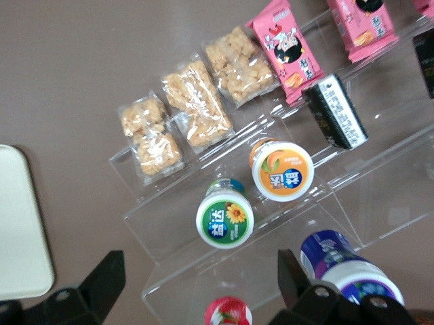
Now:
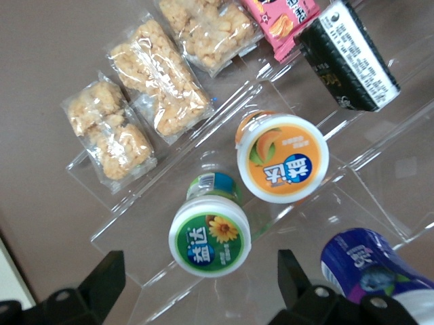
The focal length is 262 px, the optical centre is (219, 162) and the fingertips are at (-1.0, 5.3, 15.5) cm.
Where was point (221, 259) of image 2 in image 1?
[231, 235]
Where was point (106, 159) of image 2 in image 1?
[145, 157]
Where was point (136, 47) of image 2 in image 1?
[185, 77]
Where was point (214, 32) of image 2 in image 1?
[245, 77]
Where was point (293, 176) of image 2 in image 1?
[289, 183]
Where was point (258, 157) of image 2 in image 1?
[267, 167]
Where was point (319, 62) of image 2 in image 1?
[316, 111]
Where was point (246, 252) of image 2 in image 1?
[249, 233]
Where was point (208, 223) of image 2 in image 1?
[227, 207]
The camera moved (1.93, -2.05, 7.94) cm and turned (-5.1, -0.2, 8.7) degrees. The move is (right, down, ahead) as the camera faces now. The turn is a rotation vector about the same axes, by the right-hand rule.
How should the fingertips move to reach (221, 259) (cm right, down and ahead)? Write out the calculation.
In image 1: (231, 235)
Lens distortion: small
Corrected for the turn = (231, 235) rotated by (5.1, 0.2, -8.7) degrees = (241, 208)
Disparity in y = 208 - 259 = -51 px
Pixels from centre = 208 - 162 = 46 px
Depth = (focal length · move down - pixels from centre · move ahead) / disparity = (262 · (-2.05) - 46 · 7.94) / (-51) = (-537.1 - 365.24) / (-51) = -902.34 / (-51) = 17.7 cm
Right of the camera = (x - centre x) · depth / focal length = (221 - 219) · 17.7 / 262 = 0.1 cm
Down from the camera = (y - centre y) · depth / focal length = (259 - 162) · 17.7 / 262 = 6.6 cm
Offset = (right, down, depth) - fingertips = (0.1, 6.6, 17.7) - (-1.0, 5.3, 15.5) = (1.1, 1.3, 2.2) cm
Would closing now pinch that exact spot? no
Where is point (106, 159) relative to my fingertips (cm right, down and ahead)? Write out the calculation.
In image 1: (145, 157)
Lens distortion: small
Corrected for the turn = (145, 157) rotated by (5.1, 0.2, -8.7) degrees = (144, 145)
Disparity in x = 144 - 106 = 38 px
Pixels from centre = 144 - 219 = -75 px
Depth = (focal length · move right - pixels from centre · move ahead) / disparity = (262 · 1.93 - (-75) · 7.94) / 38 = (505.66 - (-595.5)) / 38 = 1101.16 / 38 = 29.0 cm
Right of the camera ≈ -12.6 cm
Down from the camera ≈ -0.4 cm
Offset = (right, down, depth) - fingertips = (-12.6, -0.4, 29.0) - (-1.0, 5.3, 15.5) = (-11.6, -5.7, 13.5) cm
Would closing now pinch that exact spot? no
